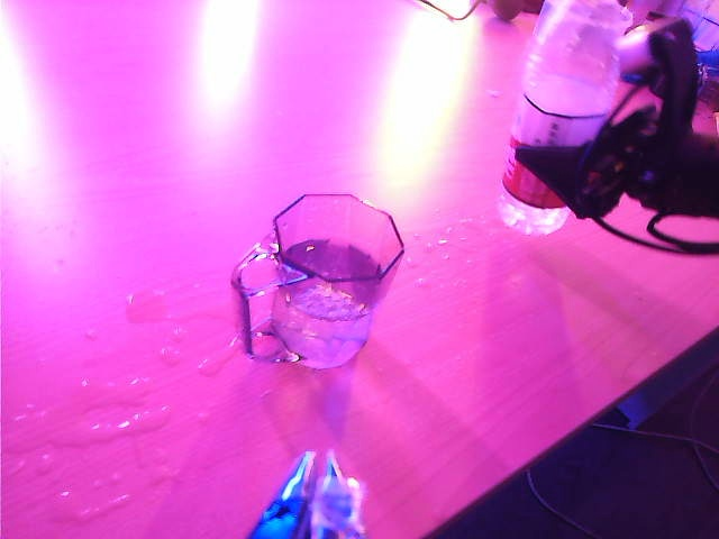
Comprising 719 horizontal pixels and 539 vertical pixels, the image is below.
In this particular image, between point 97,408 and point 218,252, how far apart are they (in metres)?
0.154

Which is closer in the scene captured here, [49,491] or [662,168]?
[49,491]

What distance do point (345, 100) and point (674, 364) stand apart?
0.467 metres

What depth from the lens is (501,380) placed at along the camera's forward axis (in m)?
0.388

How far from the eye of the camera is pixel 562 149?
1.340ft

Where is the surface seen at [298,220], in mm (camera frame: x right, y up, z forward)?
(-45, 32, 322)

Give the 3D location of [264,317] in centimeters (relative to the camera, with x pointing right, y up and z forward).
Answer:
(-7.2, -3.2, 35.0)

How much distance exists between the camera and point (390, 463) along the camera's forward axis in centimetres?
32.5

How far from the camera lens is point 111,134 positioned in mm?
504

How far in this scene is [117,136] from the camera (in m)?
0.505

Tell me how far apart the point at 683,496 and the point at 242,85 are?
4.227 ft

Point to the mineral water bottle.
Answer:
(557, 112)

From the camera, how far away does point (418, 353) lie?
0.391m

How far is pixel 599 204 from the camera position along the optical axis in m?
0.399

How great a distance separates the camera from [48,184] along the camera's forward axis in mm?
438

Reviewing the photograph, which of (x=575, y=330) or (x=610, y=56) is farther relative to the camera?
(x=575, y=330)

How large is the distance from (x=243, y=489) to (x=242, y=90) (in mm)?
477
